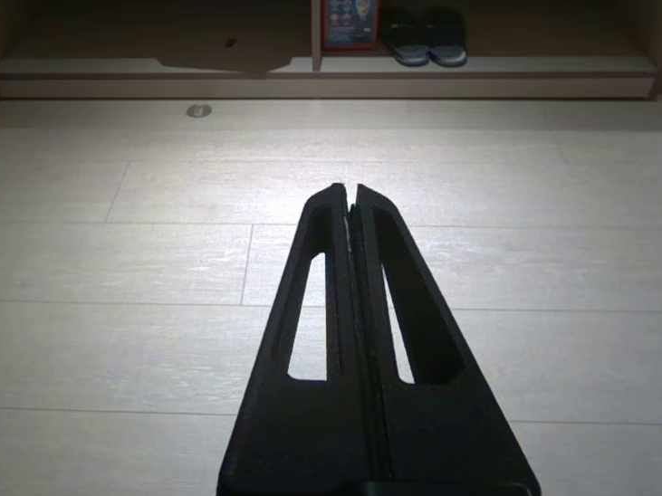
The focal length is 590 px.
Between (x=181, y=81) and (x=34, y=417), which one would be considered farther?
(x=181, y=81)

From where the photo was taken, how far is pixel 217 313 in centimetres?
96.1

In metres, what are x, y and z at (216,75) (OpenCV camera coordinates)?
(-0.273, -0.412, 1.377)

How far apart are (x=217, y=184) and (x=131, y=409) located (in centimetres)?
50.8

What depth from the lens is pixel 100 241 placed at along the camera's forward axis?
3.541ft

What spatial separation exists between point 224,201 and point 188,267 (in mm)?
182

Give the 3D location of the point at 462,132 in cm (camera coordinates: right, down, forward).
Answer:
(29.2, -26.0, 133.0)

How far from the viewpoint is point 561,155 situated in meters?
1.273

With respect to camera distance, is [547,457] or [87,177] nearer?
[547,457]

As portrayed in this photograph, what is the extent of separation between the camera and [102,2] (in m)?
1.636

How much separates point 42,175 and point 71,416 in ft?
1.961

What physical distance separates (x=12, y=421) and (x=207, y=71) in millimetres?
886

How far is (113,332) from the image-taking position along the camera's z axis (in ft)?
3.081

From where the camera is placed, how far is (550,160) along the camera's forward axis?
4.123 feet

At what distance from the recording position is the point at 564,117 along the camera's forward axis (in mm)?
1373

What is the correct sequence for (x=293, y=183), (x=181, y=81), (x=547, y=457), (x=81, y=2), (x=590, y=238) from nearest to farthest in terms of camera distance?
(x=547, y=457), (x=590, y=238), (x=293, y=183), (x=181, y=81), (x=81, y=2)

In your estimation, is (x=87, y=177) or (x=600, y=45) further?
(x=600, y=45)

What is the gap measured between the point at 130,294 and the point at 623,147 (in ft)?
3.479

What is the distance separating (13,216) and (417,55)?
951 millimetres

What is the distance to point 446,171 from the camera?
1228mm

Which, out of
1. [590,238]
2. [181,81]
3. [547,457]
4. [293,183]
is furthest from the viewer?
[181,81]

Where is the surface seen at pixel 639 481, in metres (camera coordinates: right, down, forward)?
(0.393, 0.297, 0.779)

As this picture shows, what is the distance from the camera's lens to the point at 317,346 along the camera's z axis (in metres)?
0.881
